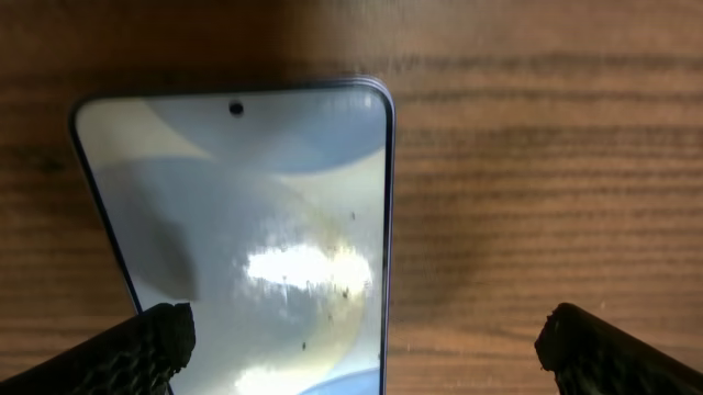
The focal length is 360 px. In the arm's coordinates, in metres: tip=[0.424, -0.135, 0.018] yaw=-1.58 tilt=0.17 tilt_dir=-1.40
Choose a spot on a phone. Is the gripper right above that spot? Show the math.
Phone: at (240, 175)
Spot straight below the gripper: (338, 278)
Gap right in the image ≈ -0.026 m
Gap up in the image ≈ 0.036 m
Image right, in the arm's axes = (cos(yaw), sin(yaw)) = (cos(-1.58), sin(-1.58)) = (-0.009, -1.000)
Image up, in the arm's axes = (-sin(yaw), cos(yaw)) = (1.000, -0.009)
Move = gap right · image right + gap up · image up = -0.026 · (-0.009, -1.000) + 0.036 · (1.000, -0.009) = (0.036, 0.026) m
New position = tip + move = (0.424, -0.135) + (0.036, 0.026) = (0.460, -0.109) m
Distance to move = √(0.036² + 0.026²) = 0.044 m
Lined up (within 0.02 m)? 0.044 ≥ 0.02, so no
